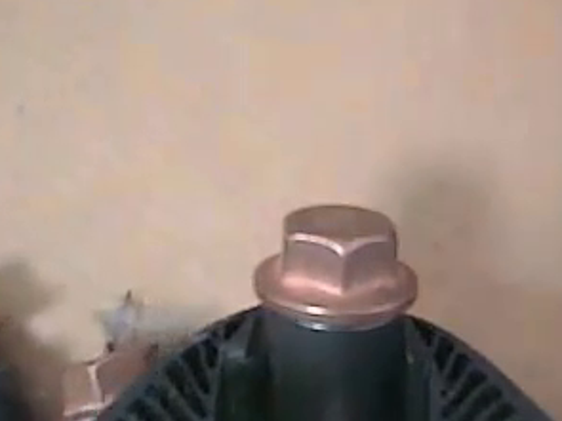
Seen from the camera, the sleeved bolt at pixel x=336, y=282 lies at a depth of 11 cm.
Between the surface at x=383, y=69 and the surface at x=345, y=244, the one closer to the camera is the surface at x=345, y=244.
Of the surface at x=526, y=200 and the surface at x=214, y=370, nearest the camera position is the surface at x=214, y=370.
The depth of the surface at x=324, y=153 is 19 cm.
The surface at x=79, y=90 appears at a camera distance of 19 cm.
